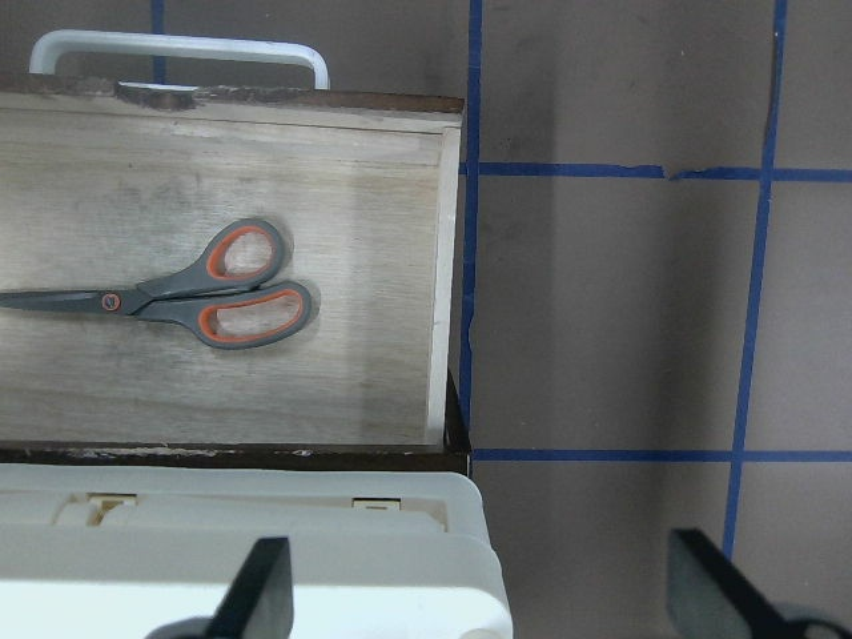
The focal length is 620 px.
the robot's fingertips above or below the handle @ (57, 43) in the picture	below
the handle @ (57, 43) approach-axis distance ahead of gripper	19.7 cm
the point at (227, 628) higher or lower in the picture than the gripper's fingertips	lower
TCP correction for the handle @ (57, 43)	left by 21.8 cm; up by 19.2 cm
